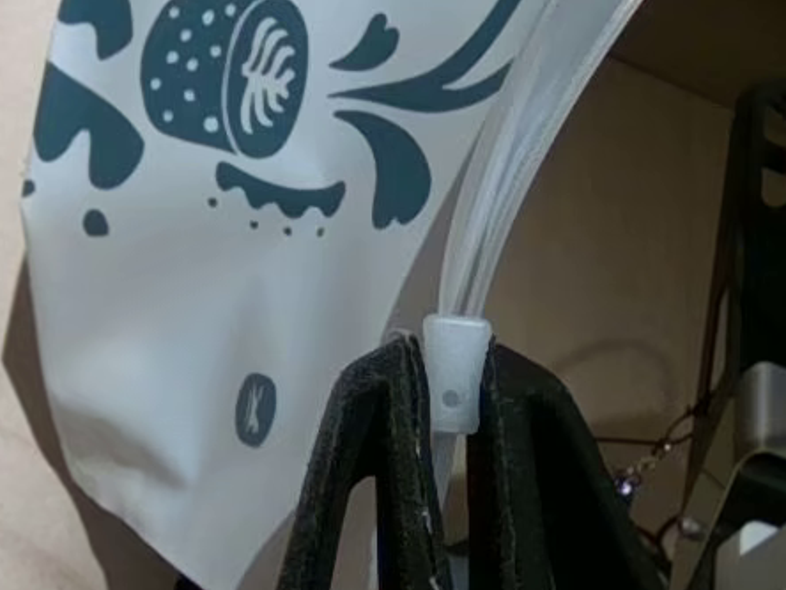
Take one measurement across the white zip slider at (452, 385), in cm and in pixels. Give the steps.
Actual size ~ 1.2 cm
Opposite edges: (448, 434), (458, 317)
Size in pixels = sqrt((458 - 448)**2 + (434 - 317)**2) = 117 px
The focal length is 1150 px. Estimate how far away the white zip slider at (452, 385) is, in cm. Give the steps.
Depth = focal length * actual size / size in pixels = 1150 * 1.2 / 117 = 11.8 cm
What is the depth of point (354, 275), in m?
0.153
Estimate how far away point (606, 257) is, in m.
1.369
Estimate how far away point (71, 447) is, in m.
0.194
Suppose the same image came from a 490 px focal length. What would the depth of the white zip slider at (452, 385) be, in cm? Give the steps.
Depth = focal length * actual size / size in pixels = 490 * 1.2 / 117 = 5.0 cm
